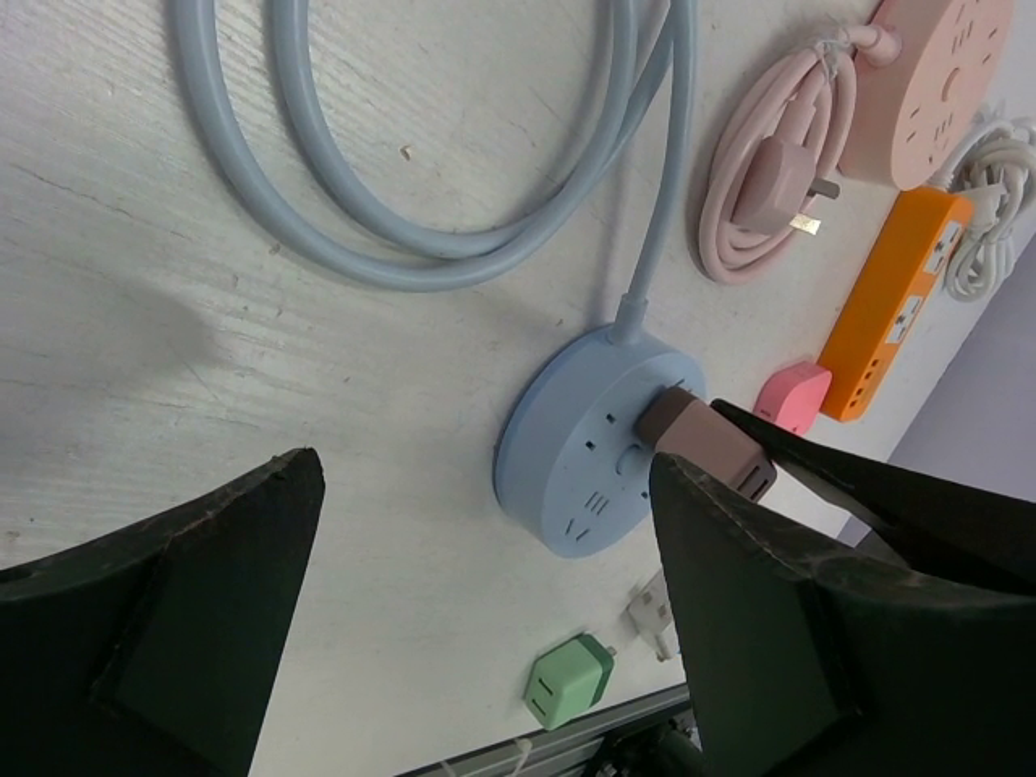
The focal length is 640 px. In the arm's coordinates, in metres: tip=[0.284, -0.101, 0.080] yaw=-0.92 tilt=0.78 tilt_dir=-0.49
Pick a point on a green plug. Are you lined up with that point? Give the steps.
Green plug: at (570, 675)
Where the gripper would land if it went straight down: (347, 362)
Error right in the picture ≈ 0.097 m
Error up in the picture ≈ -0.240 m
Picture right, in the arm's axes = (cos(yaw), sin(yaw)) = (cos(-0.92), sin(-0.92)) = (0.606, -0.796)
Picture up, in the arm's axes = (-sin(yaw), cos(yaw)) = (0.796, 0.606)
Move = error right × picture right + error up × picture up = 0.097 × (0.606, -0.796) + (-0.240) × (0.796, 0.606) = (-0.132, -0.223) m
Target = tip + move = (0.284, -0.101) + (-0.132, -0.223) = (0.152, -0.324) m
Length of the move = √((-0.132)² + (-0.223)²) = 0.259 m
Lined up (within 0.02 m)? 0.259 ≥ 0.02, so no
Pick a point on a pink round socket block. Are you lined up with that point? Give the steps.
Pink round socket block: at (918, 104)
Where the gripper would land if it went straight down: (347, 362)
Error right in the picture ≈ 0.279 m
Error up in the picture ≈ 0.048 m
Picture right, in the arm's axes = (cos(yaw), sin(yaw)) = (cos(-0.92), sin(-0.92)) = (0.606, -0.796)
Picture up, in the arm's axes = (-sin(yaw), cos(yaw)) = (0.796, 0.606)
Move = error right × picture right + error up × picture up = 0.279 × (0.606, -0.796) + 0.048 × (0.796, 0.606) = (0.207, -0.193) m
Target = tip + move = (0.284, -0.101) + (0.207, -0.193) = (0.491, -0.294) m
Length of the move = √(0.207² + (-0.193)²) = 0.283 m
Lined up (within 0.02 m)? 0.283 ≥ 0.02, so no
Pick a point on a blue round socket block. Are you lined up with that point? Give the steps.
Blue round socket block: at (573, 465)
Where the gripper would land if it went straight down: (347, 362)
Error right in the picture ≈ 0.071 m
Error up in the picture ≈ -0.060 m
Picture right, in the arm's axes = (cos(yaw), sin(yaw)) = (cos(-0.92), sin(-0.92)) = (0.606, -0.796)
Picture up, in the arm's axes = (-sin(yaw), cos(yaw)) = (0.796, 0.606)
Move = error right × picture right + error up × picture up = 0.071 × (0.606, -0.796) + (-0.060) × (0.796, 0.606) = (-0.005, -0.093) m
Target = tip + move = (0.284, -0.101) + (-0.005, -0.093) = (0.279, -0.194) m
Length of the move = √((-0.005)² + (-0.093)²) = 0.093 m
Lined up (within 0.02 m)? 0.093 ≥ 0.02, so no
